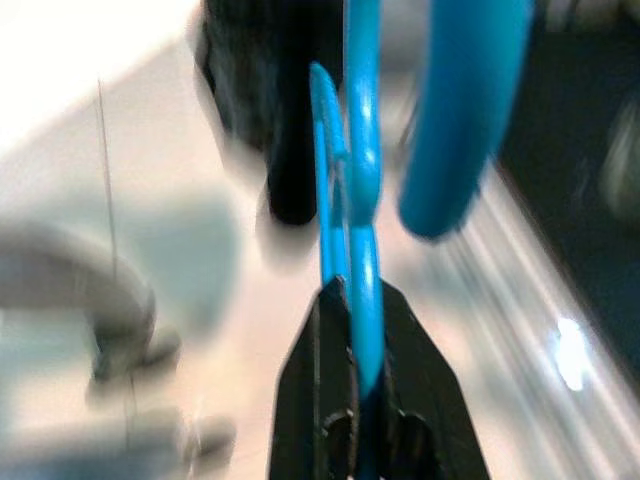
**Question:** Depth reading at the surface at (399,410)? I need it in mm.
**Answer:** 63

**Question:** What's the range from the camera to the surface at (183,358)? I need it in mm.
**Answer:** 791

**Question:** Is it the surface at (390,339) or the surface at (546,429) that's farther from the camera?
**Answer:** surface at (546,429)

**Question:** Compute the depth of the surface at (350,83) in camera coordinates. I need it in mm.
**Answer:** 84

